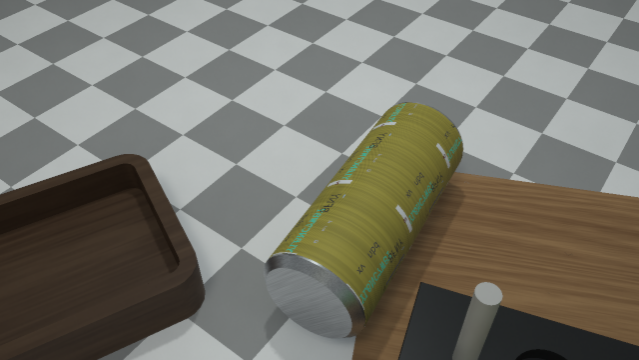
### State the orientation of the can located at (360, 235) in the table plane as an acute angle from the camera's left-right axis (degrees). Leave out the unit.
60

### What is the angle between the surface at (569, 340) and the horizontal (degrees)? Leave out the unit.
0

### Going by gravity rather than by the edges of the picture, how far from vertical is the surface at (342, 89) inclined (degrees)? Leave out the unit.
90

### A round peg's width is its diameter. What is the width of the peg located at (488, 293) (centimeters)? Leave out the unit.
1

